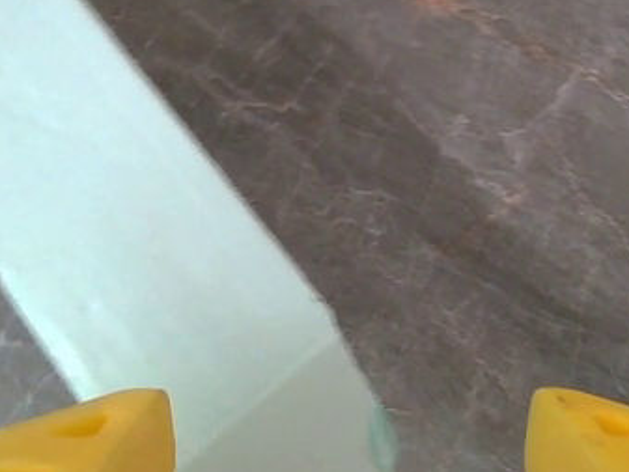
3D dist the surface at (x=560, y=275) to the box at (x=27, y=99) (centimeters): 19
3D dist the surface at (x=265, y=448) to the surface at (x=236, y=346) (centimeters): 2
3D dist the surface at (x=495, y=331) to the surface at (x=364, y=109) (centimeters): 9
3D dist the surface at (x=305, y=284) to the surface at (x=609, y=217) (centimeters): 17
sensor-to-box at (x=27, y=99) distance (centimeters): 13
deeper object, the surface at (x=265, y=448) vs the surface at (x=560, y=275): surface at (x=560, y=275)
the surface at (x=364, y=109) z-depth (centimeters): 27
